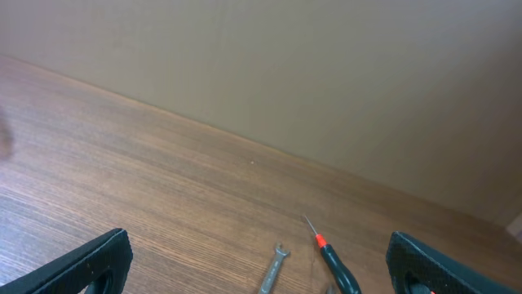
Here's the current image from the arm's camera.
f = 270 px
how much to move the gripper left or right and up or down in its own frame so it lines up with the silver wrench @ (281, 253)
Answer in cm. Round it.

right 3 cm, down 20 cm

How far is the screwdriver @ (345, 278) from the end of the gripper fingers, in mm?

about 278 mm

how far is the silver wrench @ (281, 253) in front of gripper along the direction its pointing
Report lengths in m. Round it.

about 0.18 m

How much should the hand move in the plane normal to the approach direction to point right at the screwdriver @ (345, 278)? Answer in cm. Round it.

right 10 cm, down 21 cm

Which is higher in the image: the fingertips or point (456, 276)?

the fingertips

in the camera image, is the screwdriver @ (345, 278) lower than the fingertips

yes

